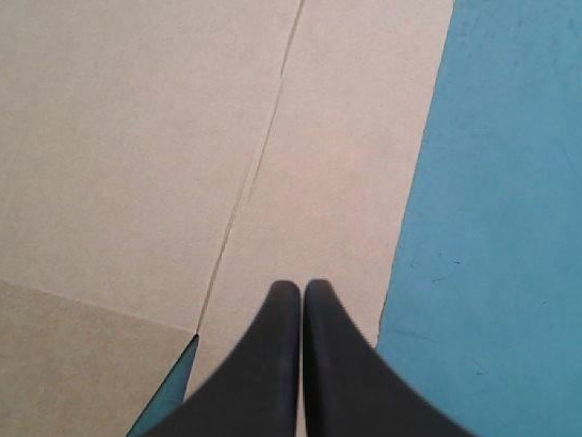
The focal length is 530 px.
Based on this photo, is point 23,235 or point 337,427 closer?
point 337,427

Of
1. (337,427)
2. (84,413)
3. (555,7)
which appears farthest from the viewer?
(555,7)

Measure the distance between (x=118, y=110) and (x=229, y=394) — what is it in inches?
11.12

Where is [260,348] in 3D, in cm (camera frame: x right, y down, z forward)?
(-0.5, 2.2, 9.1)

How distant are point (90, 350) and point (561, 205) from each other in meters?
0.299

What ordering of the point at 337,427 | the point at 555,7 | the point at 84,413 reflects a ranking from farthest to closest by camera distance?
1. the point at 555,7
2. the point at 84,413
3. the point at 337,427

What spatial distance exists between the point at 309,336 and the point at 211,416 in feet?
0.103

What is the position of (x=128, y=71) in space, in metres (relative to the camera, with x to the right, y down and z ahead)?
(-0.103, -0.093, 0.330)

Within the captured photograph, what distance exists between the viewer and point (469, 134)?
0.346 metres

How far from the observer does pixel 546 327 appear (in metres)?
0.326

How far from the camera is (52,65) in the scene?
0.326m

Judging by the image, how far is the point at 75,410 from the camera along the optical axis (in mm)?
292

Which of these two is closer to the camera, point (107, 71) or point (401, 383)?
point (401, 383)

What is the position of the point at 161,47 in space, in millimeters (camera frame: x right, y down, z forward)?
(-84, -111, 336)

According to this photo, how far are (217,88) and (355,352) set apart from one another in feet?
0.897

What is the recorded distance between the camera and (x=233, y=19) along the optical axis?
34.7 cm

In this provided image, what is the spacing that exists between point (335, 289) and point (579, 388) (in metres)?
0.155

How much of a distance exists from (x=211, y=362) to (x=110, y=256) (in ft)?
0.276

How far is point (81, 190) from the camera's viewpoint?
0.313 meters

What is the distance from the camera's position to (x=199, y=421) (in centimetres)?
7.0

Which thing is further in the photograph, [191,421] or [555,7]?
[555,7]

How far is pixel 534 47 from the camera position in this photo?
363 mm

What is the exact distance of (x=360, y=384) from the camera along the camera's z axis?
8.0 centimetres
